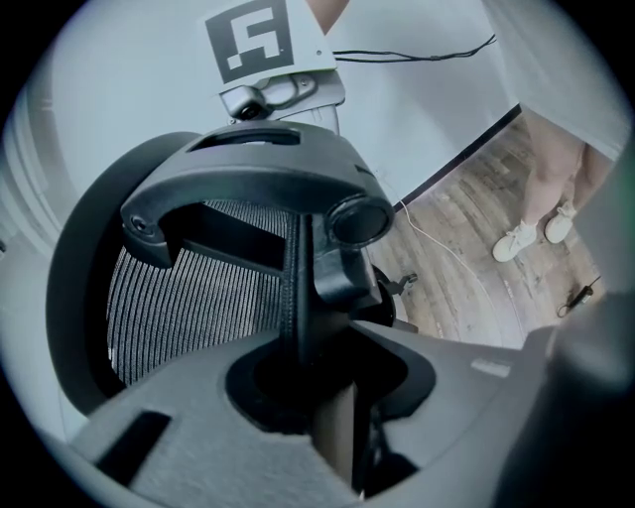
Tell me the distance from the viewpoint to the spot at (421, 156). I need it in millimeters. Approximately 747 mm
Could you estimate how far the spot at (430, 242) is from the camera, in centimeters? Approximately 89.2 cm
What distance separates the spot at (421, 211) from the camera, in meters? Approximately 0.984 m
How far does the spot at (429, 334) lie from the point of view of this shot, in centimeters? Approximately 74.8 cm
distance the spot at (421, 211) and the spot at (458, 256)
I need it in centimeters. Approximately 43.6 cm
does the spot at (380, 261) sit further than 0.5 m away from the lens Yes
